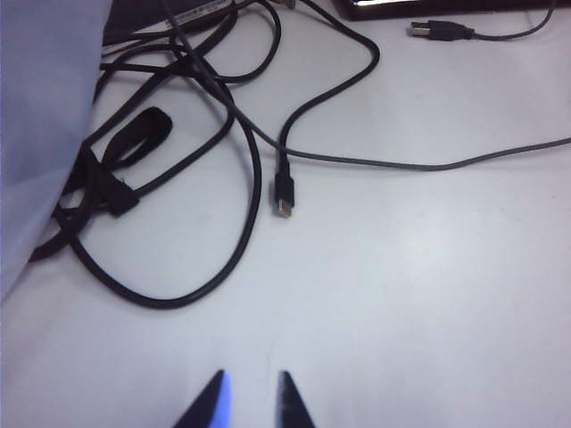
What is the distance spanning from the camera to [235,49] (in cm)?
27.9

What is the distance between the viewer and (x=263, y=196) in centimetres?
20.0

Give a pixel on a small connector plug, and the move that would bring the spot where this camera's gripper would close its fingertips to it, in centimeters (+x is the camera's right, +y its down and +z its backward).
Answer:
[283, 199], offset (0.5, -4.5, -9.7)

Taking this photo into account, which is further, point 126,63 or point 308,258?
point 126,63

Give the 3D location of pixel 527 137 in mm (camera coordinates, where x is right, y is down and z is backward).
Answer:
(133, -44, -231)

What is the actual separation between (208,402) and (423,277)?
0.118 metres

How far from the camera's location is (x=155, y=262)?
0.176 metres

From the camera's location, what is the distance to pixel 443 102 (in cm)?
25.0

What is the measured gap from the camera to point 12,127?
0.183m

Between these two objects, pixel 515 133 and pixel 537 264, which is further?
pixel 515 133

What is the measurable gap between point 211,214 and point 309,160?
61 millimetres

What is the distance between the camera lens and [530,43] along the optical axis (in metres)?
0.294

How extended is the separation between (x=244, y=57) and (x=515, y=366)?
0.767 ft

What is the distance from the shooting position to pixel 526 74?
0.270m

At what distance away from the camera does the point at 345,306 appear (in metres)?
0.165

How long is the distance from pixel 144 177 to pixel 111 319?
7.4cm

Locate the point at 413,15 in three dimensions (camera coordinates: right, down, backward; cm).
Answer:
(9.1, -15.1, -30.7)

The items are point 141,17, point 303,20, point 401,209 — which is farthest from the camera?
point 303,20

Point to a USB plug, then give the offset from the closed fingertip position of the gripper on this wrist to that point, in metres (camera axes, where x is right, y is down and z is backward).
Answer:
(442, 30), offset (0.115, -0.169, -0.194)
